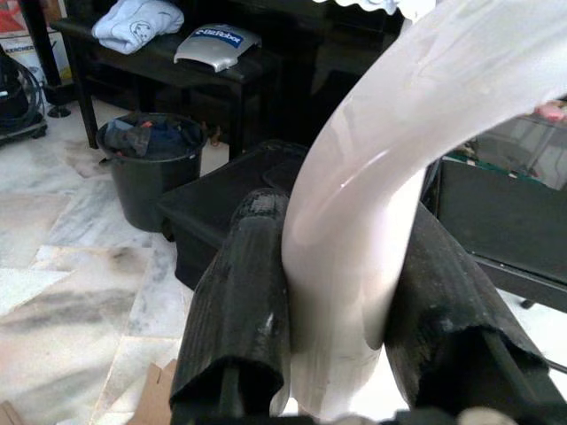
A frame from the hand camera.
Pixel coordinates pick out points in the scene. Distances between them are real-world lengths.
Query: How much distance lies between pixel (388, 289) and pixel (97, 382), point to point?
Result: 834 mm.
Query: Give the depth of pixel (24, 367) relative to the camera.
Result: 716 mm.
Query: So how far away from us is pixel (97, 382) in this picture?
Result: 711 mm.
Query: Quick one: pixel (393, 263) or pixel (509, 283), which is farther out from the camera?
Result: Pixel (509, 283).
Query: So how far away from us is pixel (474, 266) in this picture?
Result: 66 mm.
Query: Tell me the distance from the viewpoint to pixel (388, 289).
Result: 63 mm.
